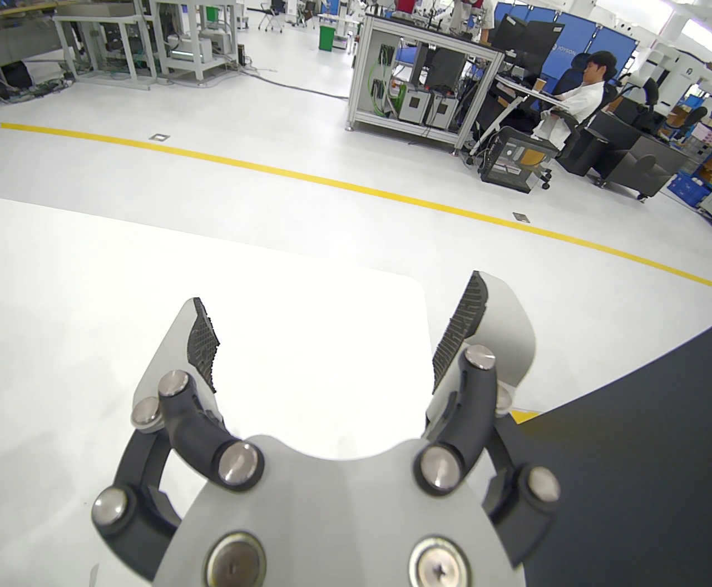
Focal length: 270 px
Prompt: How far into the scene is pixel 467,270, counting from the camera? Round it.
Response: Close to 152 cm.

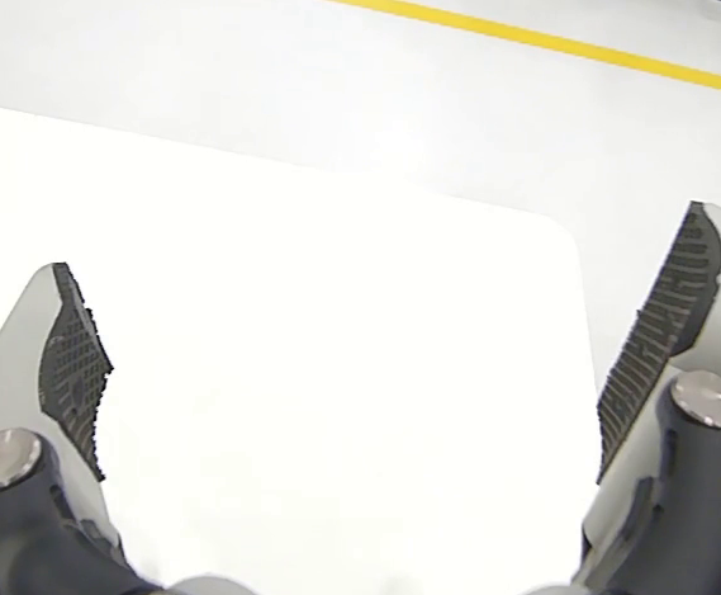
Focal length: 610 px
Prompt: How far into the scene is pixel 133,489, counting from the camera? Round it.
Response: Close to 31 cm.

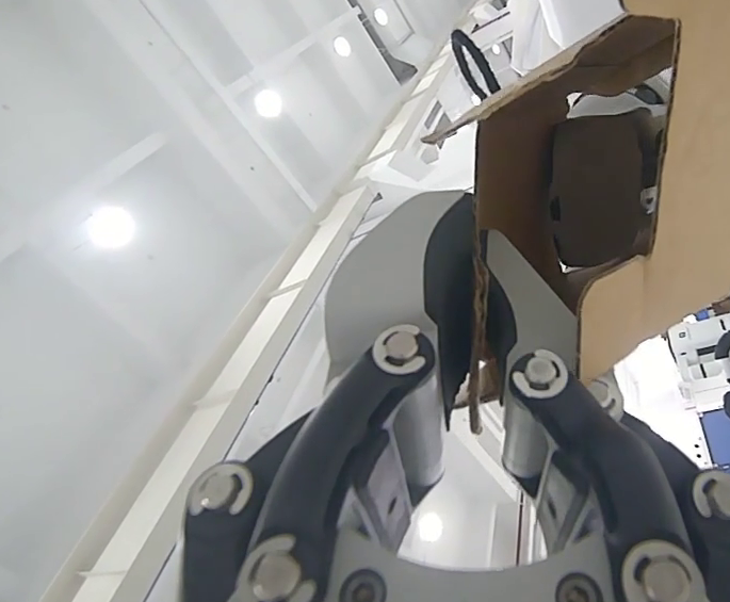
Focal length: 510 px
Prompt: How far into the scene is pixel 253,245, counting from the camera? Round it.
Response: Close to 707 cm.

